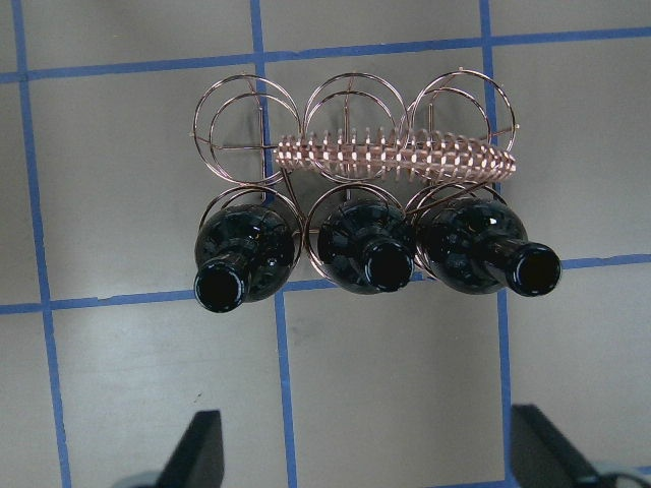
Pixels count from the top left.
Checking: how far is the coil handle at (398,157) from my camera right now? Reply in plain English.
The coil handle at (398,157) has a depth from the camera of 17.9cm.
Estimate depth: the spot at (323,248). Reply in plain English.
Along the camera's viewing axis, the spot at (323,248) is 35.5cm out.
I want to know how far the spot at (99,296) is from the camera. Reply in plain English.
From the viewpoint of this photo, the spot at (99,296) is 49.5cm away.
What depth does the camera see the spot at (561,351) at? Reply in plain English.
The distance between the lens and the spot at (561,351) is 50.9cm.
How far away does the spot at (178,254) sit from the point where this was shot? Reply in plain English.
From the viewpoint of this photo, the spot at (178,254) is 49.4cm away.
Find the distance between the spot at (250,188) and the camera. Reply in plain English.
The camera sees the spot at (250,188) at a depth of 46.3cm.
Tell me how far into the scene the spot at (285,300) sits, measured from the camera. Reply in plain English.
In camera coordinates, the spot at (285,300) has a depth of 49.9cm.
